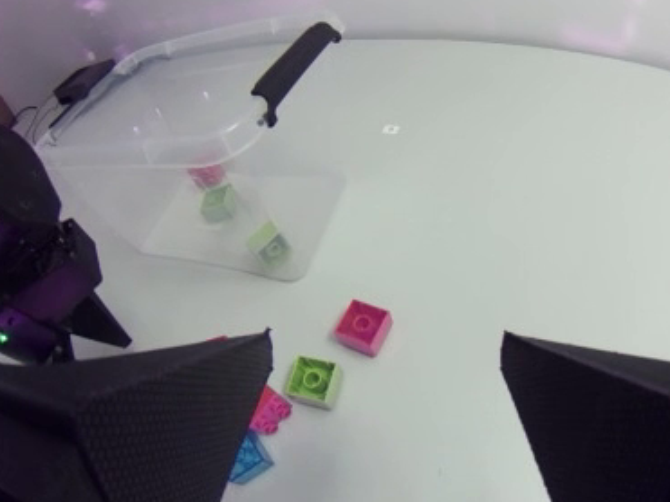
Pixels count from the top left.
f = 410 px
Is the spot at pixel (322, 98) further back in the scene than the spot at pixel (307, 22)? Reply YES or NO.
YES

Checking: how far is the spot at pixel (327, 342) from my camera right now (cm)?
32.2 centimeters

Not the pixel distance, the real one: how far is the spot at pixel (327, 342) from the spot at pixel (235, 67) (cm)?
27.8 centimeters

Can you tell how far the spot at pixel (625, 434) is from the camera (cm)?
4.9 centimeters

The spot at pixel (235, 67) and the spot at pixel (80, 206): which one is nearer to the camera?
The spot at pixel (235, 67)

